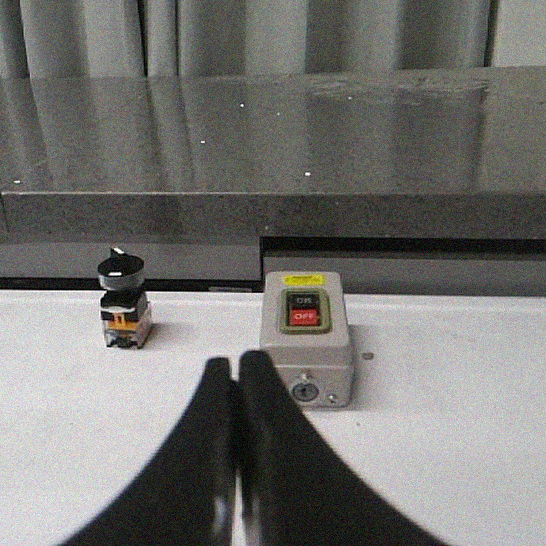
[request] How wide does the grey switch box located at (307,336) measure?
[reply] 2.2 inches.
